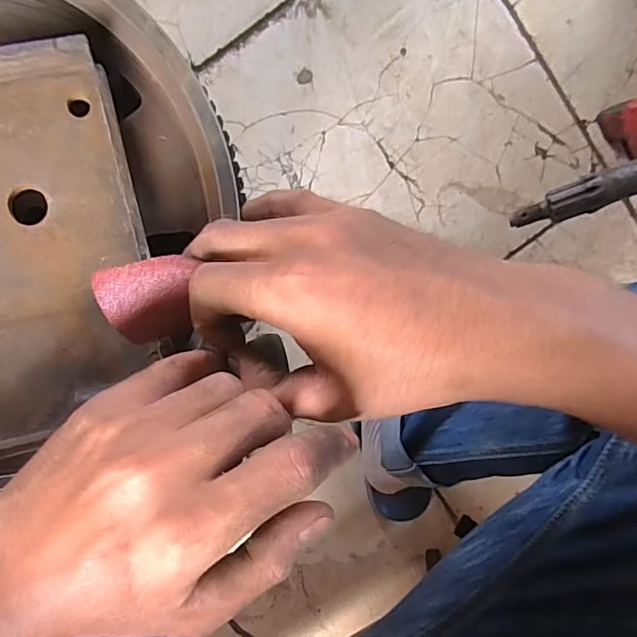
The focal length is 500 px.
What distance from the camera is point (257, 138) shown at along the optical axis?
65.2 cm

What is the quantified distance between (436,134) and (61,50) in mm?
510

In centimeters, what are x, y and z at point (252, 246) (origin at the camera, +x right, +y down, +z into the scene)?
(-2.8, -2.5, 19.9)

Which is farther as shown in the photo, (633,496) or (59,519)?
(633,496)

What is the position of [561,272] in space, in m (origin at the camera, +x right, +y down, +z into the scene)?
(0.083, -0.013, 0.199)

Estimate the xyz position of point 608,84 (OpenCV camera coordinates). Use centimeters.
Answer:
(33.7, -26.5, 73.8)

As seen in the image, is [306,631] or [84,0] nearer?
[84,0]

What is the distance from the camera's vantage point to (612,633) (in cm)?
28.4

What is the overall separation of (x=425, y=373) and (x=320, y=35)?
23.66 inches

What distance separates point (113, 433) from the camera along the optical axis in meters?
0.145

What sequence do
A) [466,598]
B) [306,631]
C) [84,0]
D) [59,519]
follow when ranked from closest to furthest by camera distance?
1. [59,519]
2. [84,0]
3. [466,598]
4. [306,631]

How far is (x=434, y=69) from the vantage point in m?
0.699

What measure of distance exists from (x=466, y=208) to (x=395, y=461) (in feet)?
1.145

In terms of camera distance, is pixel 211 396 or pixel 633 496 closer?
pixel 211 396

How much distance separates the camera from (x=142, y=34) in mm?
289

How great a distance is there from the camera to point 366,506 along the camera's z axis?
0.632 m

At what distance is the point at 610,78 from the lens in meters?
0.739

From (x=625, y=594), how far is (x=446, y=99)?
583 mm

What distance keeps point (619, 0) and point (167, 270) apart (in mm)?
755

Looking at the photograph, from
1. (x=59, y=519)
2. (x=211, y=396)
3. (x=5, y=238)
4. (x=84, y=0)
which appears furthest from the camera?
(x=84, y=0)

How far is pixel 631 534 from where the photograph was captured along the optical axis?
0.277 meters

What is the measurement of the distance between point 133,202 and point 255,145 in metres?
0.395

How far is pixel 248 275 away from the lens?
0.606ft
